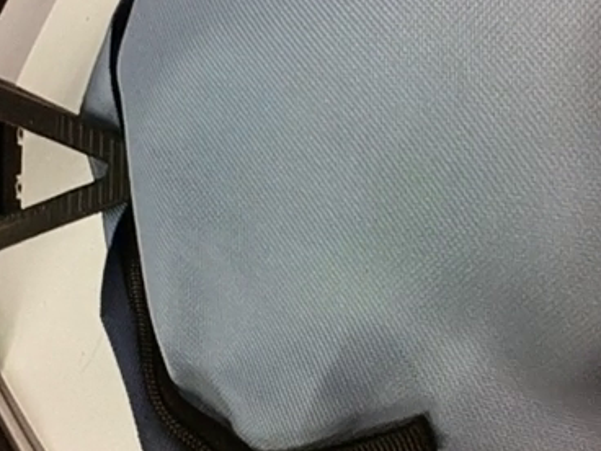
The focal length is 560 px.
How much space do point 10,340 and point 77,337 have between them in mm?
97

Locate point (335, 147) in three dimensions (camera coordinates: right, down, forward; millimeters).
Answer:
(8, -17, 122)

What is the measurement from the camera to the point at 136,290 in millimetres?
163

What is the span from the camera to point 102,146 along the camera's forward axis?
0.581 ft

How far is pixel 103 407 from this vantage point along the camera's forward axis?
31.5cm

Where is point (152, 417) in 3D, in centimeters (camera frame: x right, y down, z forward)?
(-4.2, 5.5, 15.1)

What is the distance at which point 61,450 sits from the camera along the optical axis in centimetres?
33.5

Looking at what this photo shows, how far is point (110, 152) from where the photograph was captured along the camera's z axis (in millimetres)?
177

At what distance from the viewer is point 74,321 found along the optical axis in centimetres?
34.6

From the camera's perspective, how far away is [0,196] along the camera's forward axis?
0.19 meters

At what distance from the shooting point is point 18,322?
0.39m

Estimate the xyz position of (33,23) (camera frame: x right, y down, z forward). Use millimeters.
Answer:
(-257, -189, 474)

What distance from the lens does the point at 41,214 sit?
0.569 ft
